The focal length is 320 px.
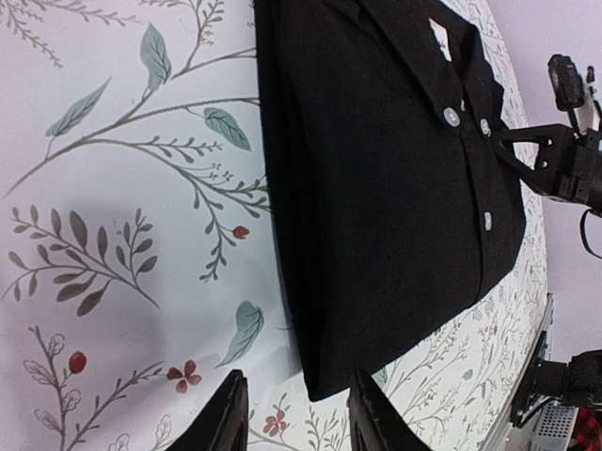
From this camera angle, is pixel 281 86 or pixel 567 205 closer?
pixel 281 86

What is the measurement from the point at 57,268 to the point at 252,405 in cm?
9.0

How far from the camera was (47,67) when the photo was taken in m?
0.08

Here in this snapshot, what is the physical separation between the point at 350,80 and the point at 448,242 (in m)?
0.11

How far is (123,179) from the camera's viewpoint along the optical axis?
0.306 ft

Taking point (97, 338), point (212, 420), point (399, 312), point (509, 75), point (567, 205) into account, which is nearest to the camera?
point (212, 420)

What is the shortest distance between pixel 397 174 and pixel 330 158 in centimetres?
4.2

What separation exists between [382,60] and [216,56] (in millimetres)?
89

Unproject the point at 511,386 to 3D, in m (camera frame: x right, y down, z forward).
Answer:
(0.302, 0.235, 0.343)

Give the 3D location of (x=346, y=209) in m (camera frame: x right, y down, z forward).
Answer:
(0.020, -0.005, 0.131)

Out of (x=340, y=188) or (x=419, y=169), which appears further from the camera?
(x=419, y=169)

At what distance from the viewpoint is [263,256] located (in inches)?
4.87

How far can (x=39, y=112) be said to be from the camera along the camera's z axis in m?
0.07

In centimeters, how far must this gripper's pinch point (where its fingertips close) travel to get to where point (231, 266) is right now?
4.8

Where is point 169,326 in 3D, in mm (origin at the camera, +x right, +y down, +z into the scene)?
(-44, 36, 100)

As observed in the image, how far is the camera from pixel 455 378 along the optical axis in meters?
0.22

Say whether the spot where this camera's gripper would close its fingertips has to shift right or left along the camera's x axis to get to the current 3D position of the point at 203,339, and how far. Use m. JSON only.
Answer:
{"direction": "left", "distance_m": 0.034}

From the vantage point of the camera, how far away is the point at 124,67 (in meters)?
0.09

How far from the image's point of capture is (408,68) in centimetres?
16.2

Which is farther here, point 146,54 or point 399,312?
point 399,312

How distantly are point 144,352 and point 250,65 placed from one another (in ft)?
0.39

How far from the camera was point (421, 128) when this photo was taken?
16.6 cm

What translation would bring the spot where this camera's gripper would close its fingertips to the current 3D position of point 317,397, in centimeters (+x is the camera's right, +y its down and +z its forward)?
(0.8, 2.8, 3.5)

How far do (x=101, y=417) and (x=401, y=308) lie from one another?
13.8 centimetres

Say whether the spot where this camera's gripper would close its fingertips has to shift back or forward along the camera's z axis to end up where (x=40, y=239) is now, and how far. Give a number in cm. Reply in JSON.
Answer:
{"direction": "back", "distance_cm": 1.8}

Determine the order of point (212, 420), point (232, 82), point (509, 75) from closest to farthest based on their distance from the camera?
point (212, 420) < point (232, 82) < point (509, 75)

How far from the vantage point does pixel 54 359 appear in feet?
0.24
